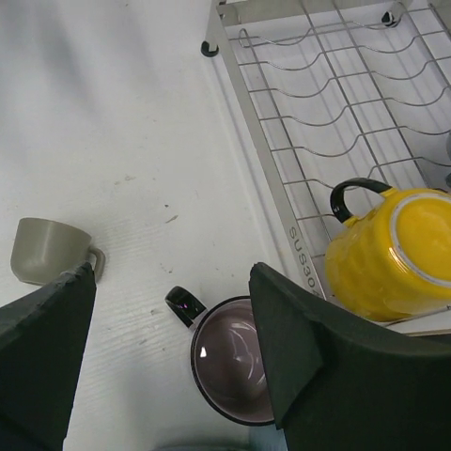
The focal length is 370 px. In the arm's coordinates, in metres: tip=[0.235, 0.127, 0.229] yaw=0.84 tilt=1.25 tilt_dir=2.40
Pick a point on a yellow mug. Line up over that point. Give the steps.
Yellow mug: pixel (401, 262)
Where the gripper would land: (166, 327)
Offset right in the picture ≈ 0.152 m
Offset up in the picture ≈ 0.028 m
Picture right, in the arm's axes = (cos(yaw), sin(yaw)) = (cos(0.84), sin(0.84)) = (0.667, 0.745)
Picture up, in the arm's axes = (-sin(yaw), cos(yaw)) = (-0.745, 0.667)
Move = offset right * picture right + offset up * picture up = 0.152 * (0.667, 0.745) + 0.028 * (-0.745, 0.667) = (0.081, 0.132) m
Goal = tip + move = (0.235, 0.127) + (0.081, 0.132) = (0.316, 0.259) m
Distance to move = sqrt(0.081^2 + 0.132^2) = 0.155 m
Already lined up (within 0.02 m)? 0.155 >= 0.02, so no
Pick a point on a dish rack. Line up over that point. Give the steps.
Dish rack: pixel (353, 88)
Where the gripper would land: (166, 327)
Offset right in the picture ≈ 0.231 m
Offset up in the picture ≈ 0.293 m
Picture right, in the arm's axes = (cos(yaw), sin(yaw)) = (cos(0.84), sin(0.84)) = (0.667, 0.745)
Picture up, in the arm's axes = (-sin(yaw), cos(yaw)) = (-0.745, 0.667)
Move = offset right * picture right + offset up * picture up = 0.231 * (0.667, 0.745) + 0.293 * (-0.745, 0.667) = (-0.064, 0.368) m
Goal = tip + move = (0.235, 0.127) + (-0.064, 0.368) = (0.171, 0.495) m
Distance to move = sqrt((-0.064)^2 + 0.368^2) = 0.374 m
Already lined up (within 0.02 m)? 0.374 >= 0.02, so no
